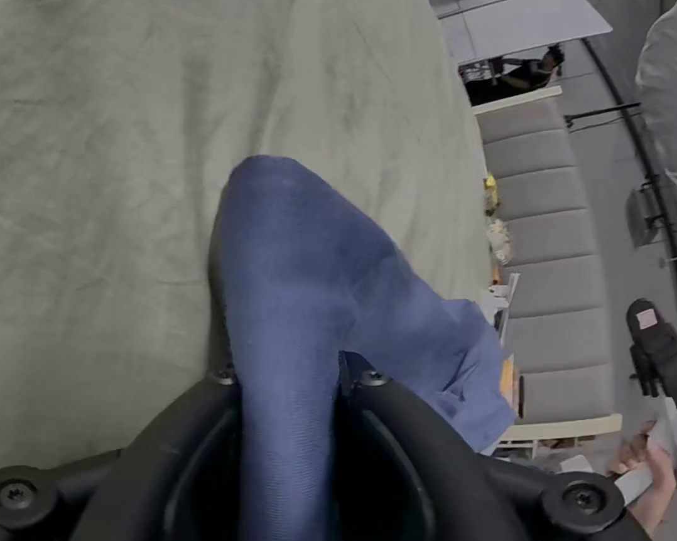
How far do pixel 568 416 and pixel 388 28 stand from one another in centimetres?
101.3

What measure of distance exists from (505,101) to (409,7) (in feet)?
3.126

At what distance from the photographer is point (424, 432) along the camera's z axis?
0.073m

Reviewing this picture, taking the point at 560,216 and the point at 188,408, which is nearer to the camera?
the point at 188,408

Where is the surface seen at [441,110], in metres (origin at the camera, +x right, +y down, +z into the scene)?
(0.175, -0.254, 0.529)

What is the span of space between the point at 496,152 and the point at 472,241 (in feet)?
2.327

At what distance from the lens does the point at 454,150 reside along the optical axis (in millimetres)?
588

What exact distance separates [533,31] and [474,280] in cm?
285.6

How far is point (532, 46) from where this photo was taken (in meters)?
2.165

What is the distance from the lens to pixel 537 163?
108.0cm

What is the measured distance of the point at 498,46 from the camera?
7.701 feet

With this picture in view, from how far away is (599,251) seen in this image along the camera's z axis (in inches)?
36.14

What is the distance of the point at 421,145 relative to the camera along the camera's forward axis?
1.196 ft

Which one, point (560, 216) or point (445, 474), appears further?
point (560, 216)

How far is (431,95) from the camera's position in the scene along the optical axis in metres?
0.467

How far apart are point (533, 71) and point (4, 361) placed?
15.667ft

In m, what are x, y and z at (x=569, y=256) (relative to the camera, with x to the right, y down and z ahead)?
(0.705, -0.012, 0.958)

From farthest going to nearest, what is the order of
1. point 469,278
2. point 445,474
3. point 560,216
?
point 560,216 → point 469,278 → point 445,474

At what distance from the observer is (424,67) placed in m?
0.458

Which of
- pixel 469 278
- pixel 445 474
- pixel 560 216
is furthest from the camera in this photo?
pixel 560 216

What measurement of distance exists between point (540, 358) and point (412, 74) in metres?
0.879

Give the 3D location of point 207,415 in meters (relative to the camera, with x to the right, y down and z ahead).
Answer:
(-0.030, 0.035, 0.078)

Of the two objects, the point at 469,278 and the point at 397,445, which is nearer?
the point at 397,445
